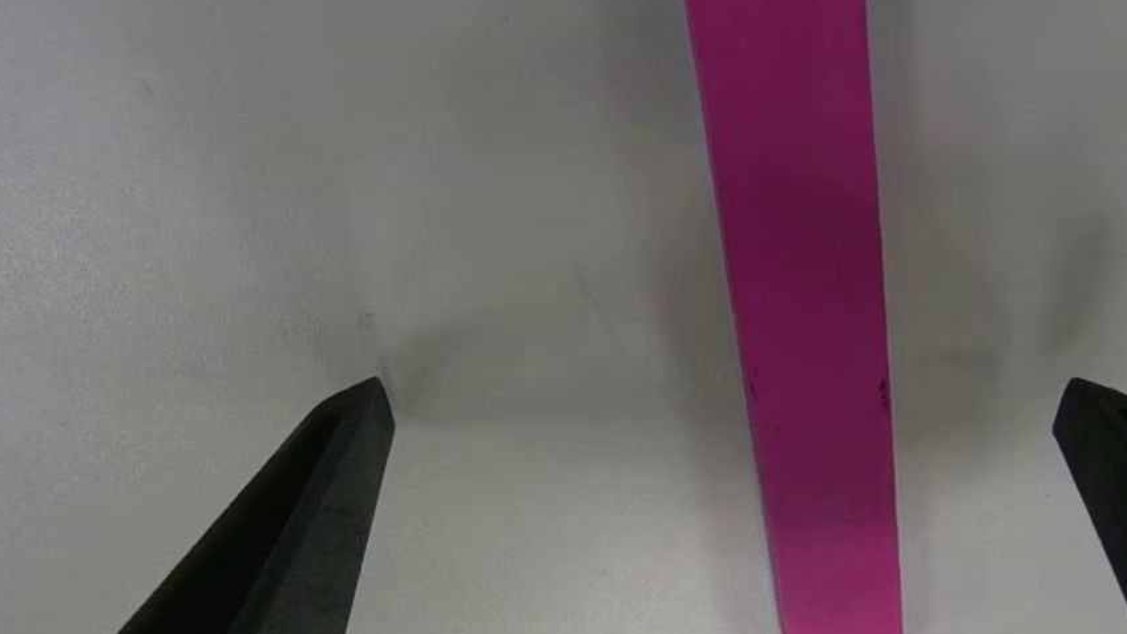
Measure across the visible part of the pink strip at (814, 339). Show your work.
True span ≈ 2.0 cm
Endpoints: (739, 345), (886, 335)
Span in the image = sqrt((886 - 739)^2 + (345 - 335)^2) = 147 px
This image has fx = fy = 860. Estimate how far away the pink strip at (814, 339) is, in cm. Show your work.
Depth = focal length * true span / span in the image = 860 * 2.0 / 147 = 11.7 cm
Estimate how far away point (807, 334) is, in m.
0.114
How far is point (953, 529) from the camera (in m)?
0.144
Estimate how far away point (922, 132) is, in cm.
11.2
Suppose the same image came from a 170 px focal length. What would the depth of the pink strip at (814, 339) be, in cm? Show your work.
Depth = focal length * true span / span in the image = 170 * 2.0 / 147 = 2.3 cm
